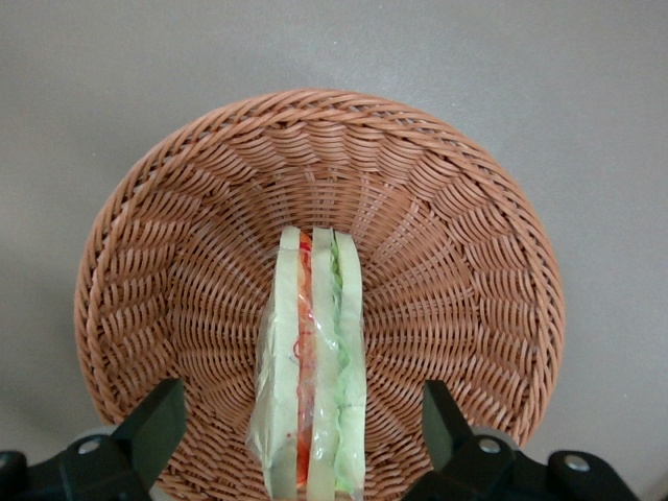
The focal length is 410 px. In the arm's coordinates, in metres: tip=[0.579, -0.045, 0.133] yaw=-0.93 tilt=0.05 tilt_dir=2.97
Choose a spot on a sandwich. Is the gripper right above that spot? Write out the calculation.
Sandwich: pixel (307, 418)
Where the gripper would land: (316, 340)
Error right in the picture ~ -0.002 m
Error up in the picture ~ -0.026 m
Picture right, in the arm's axes = (cos(yaw), sin(yaw)) = (cos(-0.93), sin(-0.93)) = (0.598, -0.802)
Picture up, in the arm's axes = (-sin(yaw), cos(yaw)) = (0.802, 0.598)
Move = error right * picture right + error up * picture up = -0.002 * (0.598, -0.802) + (-0.026) * (0.802, 0.598) = (-0.022, -0.014) m
Target = tip + move = (0.579, -0.045) + (-0.022, -0.014) = (0.557, -0.059) m
Length of the move = sqrt((-0.022)**2 + (-0.014)**2) = 0.026 m
Lined up (within 0.02 m)? 0.026 >= 0.02, so no
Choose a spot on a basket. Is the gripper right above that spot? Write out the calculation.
Basket: pixel (464, 303)
Where the gripper would land: (316, 340)
Error right in the picture ~ 0.096 m
Error up in the picture ~ -0.004 m
Picture right, in the arm's axes = (cos(yaw), sin(yaw)) = (cos(-0.93), sin(-0.93)) = (0.598, -0.802)
Picture up, in the arm's axes = (-sin(yaw), cos(yaw)) = (0.802, 0.598)
Move = error right * picture right + error up * picture up = 0.096 * (0.598, -0.802) + (-0.004) * (0.802, 0.598) = (0.054, -0.079) m
Target = tip + move = (0.579, -0.045) + (0.054, -0.079) = (0.633, -0.124) m
Length of the move = sqrt(0.054**2 + (-0.079)**2) = 0.096 m
Lined up (within 0.02 m)? 0.096 >= 0.02, so no
